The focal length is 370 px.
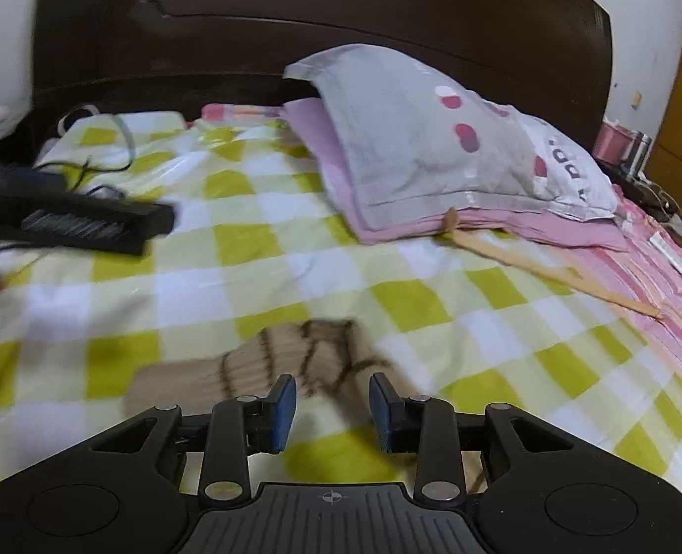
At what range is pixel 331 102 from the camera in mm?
413

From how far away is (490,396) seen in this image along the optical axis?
0.776 feet

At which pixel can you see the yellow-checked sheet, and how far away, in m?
[382, 297], 0.304 m

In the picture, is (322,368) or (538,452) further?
(322,368)

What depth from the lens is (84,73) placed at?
45.2 cm

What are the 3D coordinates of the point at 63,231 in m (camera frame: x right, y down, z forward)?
(-0.094, -0.017, 0.099)

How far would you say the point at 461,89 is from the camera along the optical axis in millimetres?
441

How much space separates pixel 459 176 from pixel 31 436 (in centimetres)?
46.1

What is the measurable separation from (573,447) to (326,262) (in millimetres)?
279

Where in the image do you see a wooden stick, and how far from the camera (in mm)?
(555, 273), 427 mm

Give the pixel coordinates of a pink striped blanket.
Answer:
(680, 297)

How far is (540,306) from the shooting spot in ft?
1.151

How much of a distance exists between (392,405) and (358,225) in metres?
0.280

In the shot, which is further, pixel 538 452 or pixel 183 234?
pixel 183 234

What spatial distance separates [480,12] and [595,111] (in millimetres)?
617

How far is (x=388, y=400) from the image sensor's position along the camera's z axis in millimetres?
103

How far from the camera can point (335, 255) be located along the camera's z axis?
0.338 meters

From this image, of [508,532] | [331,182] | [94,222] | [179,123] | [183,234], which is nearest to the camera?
[508,532]

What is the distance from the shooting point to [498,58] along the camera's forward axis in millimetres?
743

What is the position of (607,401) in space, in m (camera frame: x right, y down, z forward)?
(0.236, 0.106, 0.251)
